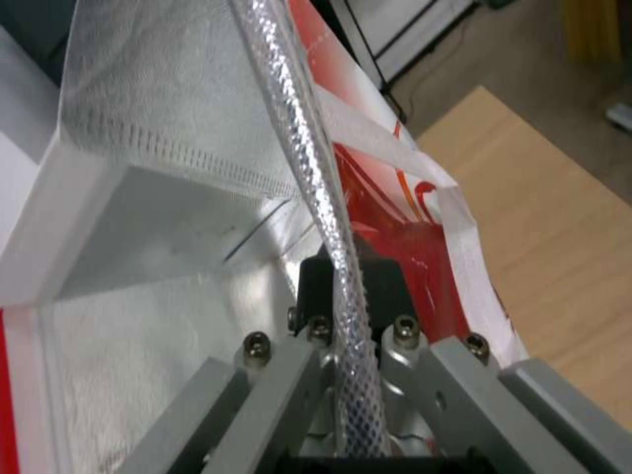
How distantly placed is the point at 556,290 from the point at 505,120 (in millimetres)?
307

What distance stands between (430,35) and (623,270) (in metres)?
2.505

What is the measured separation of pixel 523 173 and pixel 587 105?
131.1 cm

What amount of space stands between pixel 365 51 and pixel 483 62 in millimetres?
841

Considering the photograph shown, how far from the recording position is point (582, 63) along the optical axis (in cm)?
155.1

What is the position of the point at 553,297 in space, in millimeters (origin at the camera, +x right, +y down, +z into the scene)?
(284, 52, 376)

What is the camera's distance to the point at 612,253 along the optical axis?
35.9cm

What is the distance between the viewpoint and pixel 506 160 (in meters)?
0.536

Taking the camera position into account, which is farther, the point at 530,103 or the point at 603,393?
the point at 530,103

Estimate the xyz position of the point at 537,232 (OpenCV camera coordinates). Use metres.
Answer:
(0.304, -0.008, 0.433)

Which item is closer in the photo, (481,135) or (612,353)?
(612,353)

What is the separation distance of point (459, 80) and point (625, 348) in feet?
7.219

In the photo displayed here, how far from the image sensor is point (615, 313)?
329 mm

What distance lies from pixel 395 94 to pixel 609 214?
7.938 feet

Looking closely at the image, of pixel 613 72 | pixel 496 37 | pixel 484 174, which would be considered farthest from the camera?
pixel 496 37

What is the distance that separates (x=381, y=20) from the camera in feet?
7.862

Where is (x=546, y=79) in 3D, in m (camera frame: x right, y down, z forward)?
(1.212, -0.627, 1.650)

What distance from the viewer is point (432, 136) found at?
71.8 centimetres

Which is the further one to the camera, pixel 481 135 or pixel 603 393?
pixel 481 135

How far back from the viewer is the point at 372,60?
2470 mm

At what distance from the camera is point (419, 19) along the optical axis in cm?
240.4

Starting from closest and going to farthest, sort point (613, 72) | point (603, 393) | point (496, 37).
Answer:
1. point (603, 393)
2. point (613, 72)
3. point (496, 37)

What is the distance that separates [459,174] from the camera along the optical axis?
593 mm
